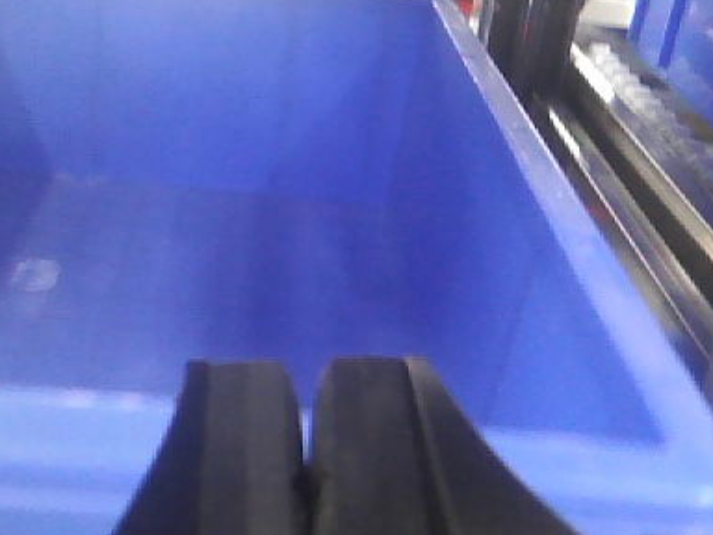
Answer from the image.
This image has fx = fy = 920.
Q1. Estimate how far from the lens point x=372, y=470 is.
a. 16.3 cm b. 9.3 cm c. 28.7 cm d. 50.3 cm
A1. b. 9.3 cm

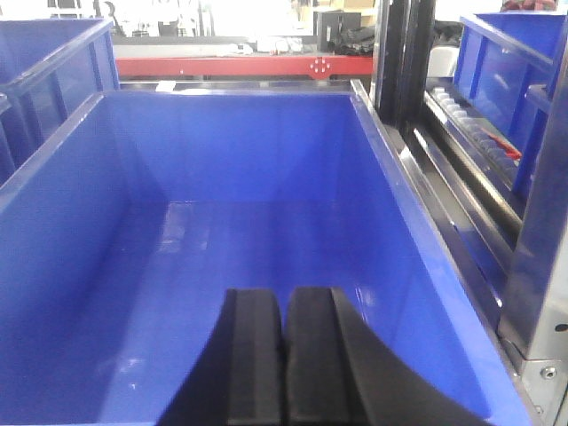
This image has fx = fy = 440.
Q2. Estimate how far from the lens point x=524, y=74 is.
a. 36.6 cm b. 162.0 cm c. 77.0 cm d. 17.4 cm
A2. c. 77.0 cm

